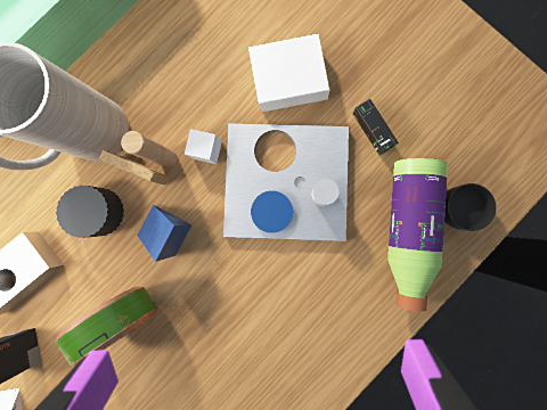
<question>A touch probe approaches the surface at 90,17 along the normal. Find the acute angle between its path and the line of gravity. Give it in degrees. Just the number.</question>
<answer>90</answer>
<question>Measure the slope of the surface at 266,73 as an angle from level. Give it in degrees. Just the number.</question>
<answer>0</answer>
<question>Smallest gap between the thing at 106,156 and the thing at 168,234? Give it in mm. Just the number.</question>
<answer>26</answer>
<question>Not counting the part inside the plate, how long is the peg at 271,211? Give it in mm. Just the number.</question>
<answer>6</answer>
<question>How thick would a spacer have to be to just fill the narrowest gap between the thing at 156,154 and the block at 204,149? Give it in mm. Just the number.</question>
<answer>19</answer>
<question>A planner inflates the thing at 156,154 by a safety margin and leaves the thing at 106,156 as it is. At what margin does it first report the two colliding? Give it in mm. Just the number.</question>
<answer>8</answer>
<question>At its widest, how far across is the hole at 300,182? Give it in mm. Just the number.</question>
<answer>14</answer>
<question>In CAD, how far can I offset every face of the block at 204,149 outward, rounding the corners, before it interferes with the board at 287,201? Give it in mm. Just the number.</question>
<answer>9</answer>
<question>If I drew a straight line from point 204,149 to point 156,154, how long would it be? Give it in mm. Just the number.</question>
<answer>48</answer>
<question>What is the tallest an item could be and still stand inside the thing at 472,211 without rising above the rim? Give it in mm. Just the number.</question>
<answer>19</answer>
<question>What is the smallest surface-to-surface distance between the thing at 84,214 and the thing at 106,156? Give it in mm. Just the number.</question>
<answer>30</answer>
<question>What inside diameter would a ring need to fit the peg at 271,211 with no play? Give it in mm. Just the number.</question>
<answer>47</answer>
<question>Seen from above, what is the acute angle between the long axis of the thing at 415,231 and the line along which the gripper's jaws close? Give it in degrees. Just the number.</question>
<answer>84</answer>
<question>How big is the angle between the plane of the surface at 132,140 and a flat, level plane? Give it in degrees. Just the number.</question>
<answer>0</answer>
